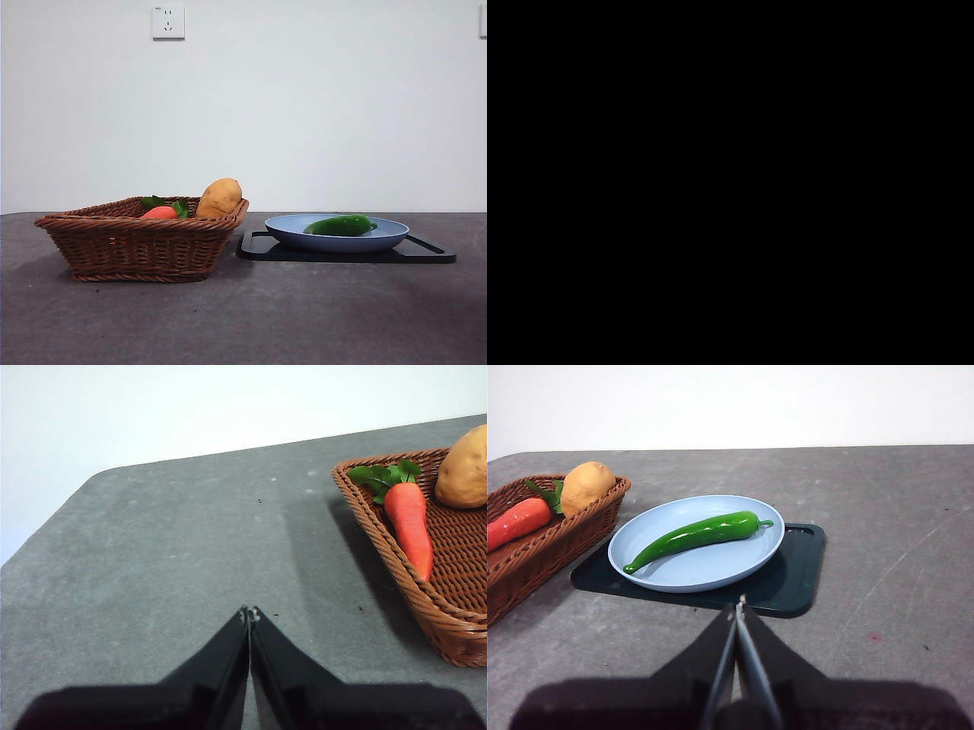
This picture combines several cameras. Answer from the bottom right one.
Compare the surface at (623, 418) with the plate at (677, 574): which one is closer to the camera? the plate at (677, 574)
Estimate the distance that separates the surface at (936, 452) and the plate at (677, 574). 52.1 centimetres
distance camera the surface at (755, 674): 8.9 centimetres
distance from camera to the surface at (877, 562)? 35.7 centimetres
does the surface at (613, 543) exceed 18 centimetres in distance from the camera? yes
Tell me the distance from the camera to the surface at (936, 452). 61.0 centimetres
